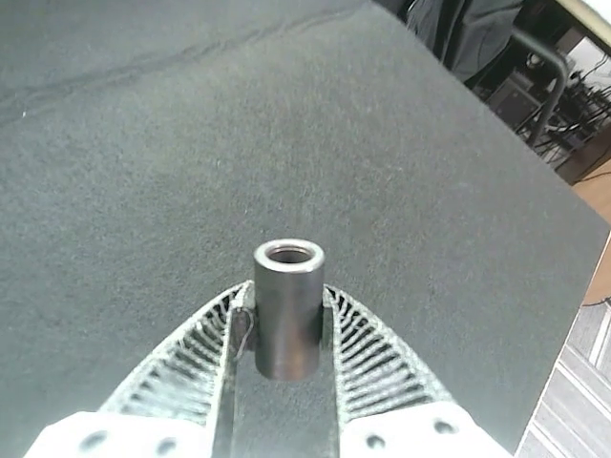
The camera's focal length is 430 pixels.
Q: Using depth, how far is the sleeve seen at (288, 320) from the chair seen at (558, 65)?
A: 34.3 inches
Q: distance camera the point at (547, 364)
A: 10.3 inches
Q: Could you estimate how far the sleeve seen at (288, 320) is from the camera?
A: 4.7 inches
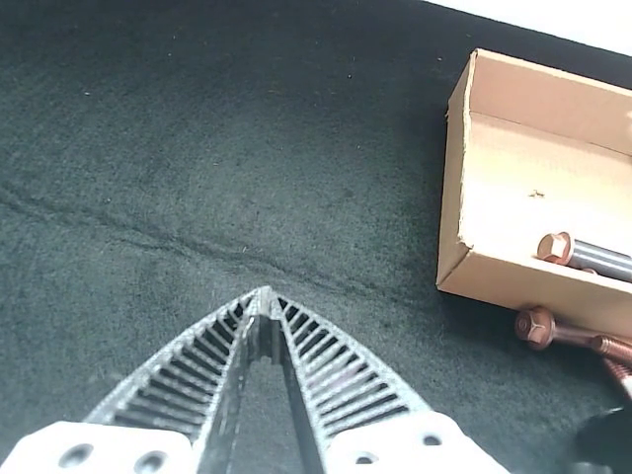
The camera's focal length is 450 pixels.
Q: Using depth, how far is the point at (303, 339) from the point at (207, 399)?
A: 1.1 inches
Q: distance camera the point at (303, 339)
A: 4.3 inches
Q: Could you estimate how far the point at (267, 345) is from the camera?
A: 4.8 inches
